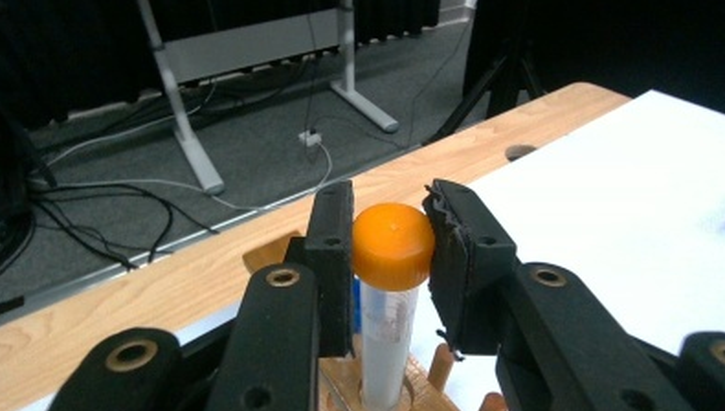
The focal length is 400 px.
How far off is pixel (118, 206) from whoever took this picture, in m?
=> 1.320
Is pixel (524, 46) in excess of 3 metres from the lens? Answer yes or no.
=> no
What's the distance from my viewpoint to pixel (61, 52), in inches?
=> 61.4
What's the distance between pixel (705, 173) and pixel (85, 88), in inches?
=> 80.7
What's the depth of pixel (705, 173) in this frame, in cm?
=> 41.9
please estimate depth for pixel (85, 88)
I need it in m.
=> 1.670
